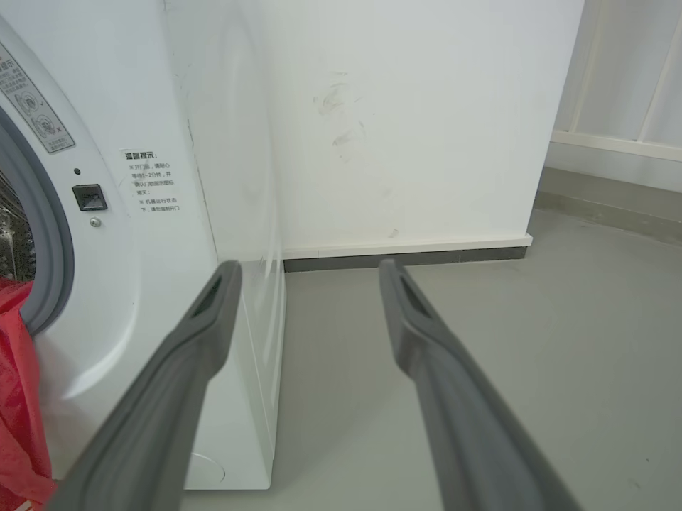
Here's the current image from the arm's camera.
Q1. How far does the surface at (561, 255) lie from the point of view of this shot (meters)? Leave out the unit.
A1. 1.080

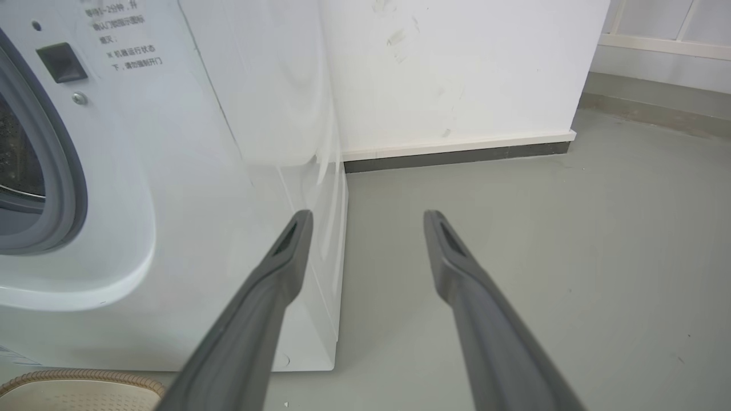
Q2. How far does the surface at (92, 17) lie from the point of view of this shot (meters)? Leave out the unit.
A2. 0.154

